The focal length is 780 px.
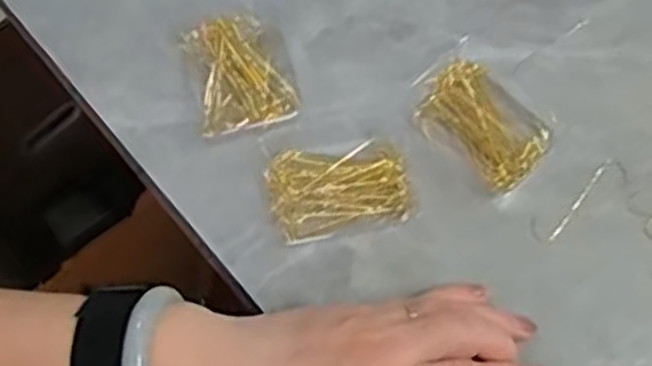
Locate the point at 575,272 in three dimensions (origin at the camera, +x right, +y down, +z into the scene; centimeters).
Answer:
(12.6, 4.5, 39.5)

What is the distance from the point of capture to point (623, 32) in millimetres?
445

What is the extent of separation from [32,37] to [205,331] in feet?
0.75

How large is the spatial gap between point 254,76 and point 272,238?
89 millimetres

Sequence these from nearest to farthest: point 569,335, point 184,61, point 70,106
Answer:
point 569,335 → point 184,61 → point 70,106

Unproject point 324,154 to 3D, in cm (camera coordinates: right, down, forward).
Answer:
(-0.1, -1.5, 41.0)

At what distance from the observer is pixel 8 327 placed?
34.2 cm

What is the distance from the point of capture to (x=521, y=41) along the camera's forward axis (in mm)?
444

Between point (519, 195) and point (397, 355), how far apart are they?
0.409ft

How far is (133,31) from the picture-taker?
44.9 centimetres

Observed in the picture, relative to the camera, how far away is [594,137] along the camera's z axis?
42.0 centimetres

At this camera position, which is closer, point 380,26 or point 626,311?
point 626,311

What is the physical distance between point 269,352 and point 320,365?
0.02 metres

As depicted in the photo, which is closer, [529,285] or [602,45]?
[529,285]

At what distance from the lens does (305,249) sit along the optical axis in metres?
0.40

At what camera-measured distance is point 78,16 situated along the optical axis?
0.46 meters

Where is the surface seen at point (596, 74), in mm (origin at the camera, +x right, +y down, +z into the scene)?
(150, -60, 435)

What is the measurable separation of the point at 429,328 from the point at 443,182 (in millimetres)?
94

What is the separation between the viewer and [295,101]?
416 millimetres

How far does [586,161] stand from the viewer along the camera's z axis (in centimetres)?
41.4

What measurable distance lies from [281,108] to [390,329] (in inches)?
5.35

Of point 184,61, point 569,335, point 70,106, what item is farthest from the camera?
point 70,106

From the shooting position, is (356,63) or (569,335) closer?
(569,335)
